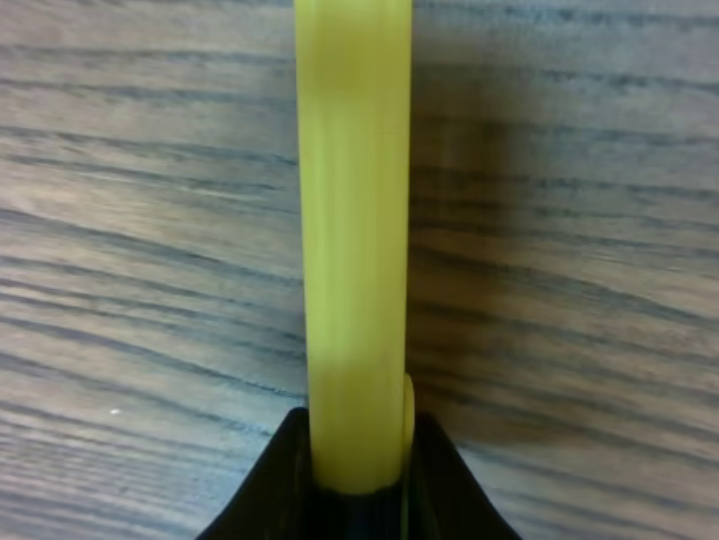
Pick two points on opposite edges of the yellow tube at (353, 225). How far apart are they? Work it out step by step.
True span ≈ 1.3 cm
Opposite edges: (303, 225), (405, 225)
Span in pixels = 405 - 303 = 102 px
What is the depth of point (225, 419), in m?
0.104
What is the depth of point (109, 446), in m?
0.108
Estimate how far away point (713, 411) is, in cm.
9.3
